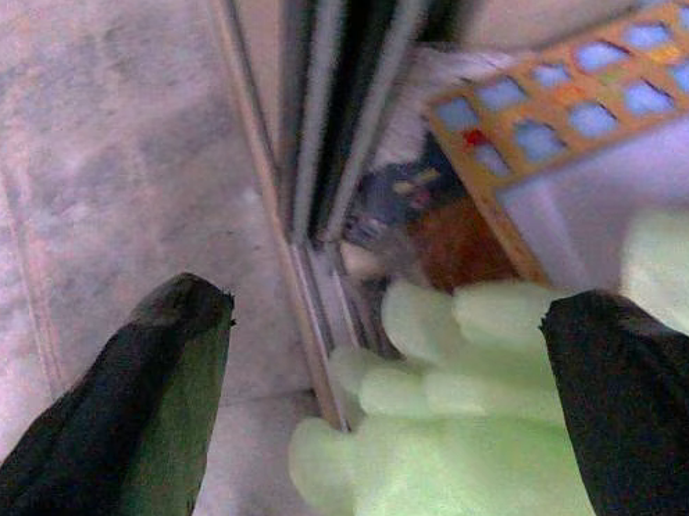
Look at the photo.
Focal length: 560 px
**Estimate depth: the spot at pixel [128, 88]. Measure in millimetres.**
761 mm

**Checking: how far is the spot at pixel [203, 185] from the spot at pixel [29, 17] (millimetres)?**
349 mm

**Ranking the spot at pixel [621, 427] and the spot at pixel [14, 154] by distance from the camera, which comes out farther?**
the spot at pixel [14, 154]

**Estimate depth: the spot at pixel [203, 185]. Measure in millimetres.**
728 mm

